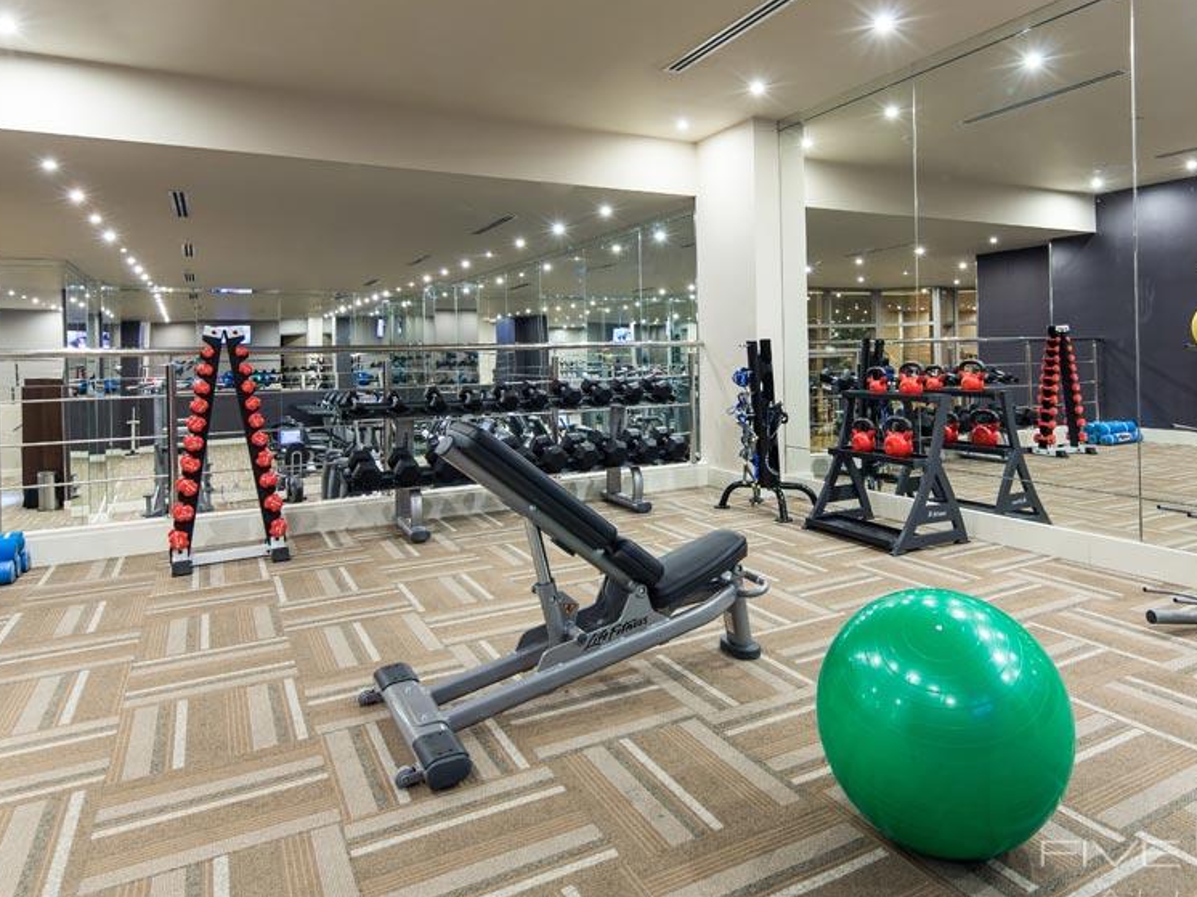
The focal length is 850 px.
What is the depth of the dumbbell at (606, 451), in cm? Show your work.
Endpoints: (577, 428), (625, 464)
Physical size ~ 39.7 cm
Size in pixels = sqrt((625 - 577)**2 + (464 - 428)**2) = 60 px
Distance = focal length * physical size / size in pixels = 850 * 39.7 / 60 = 562.4 cm
